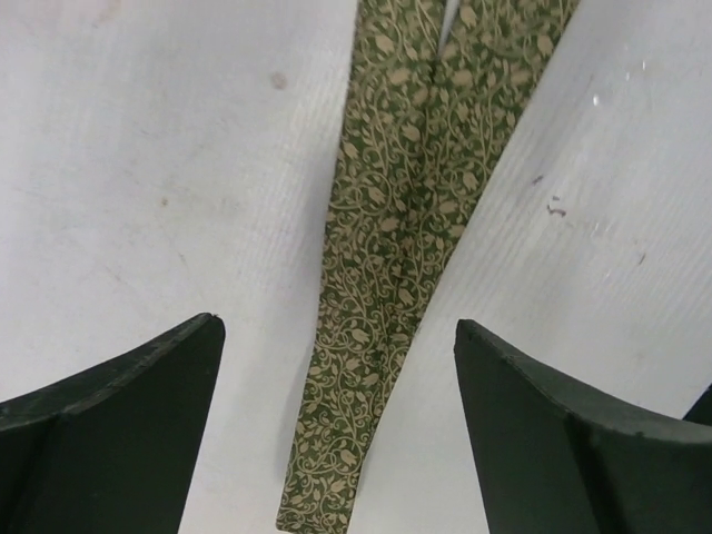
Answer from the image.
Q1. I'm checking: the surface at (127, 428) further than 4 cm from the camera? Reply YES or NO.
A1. YES

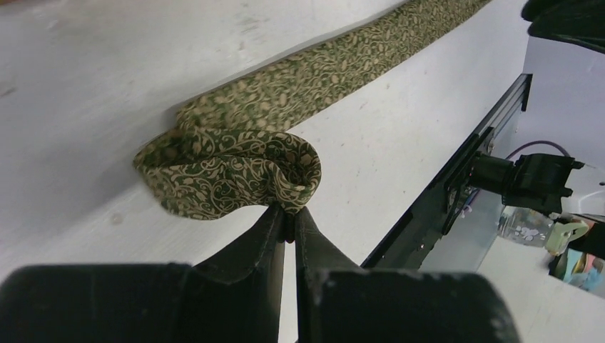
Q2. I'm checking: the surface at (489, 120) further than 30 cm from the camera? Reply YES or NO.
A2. YES

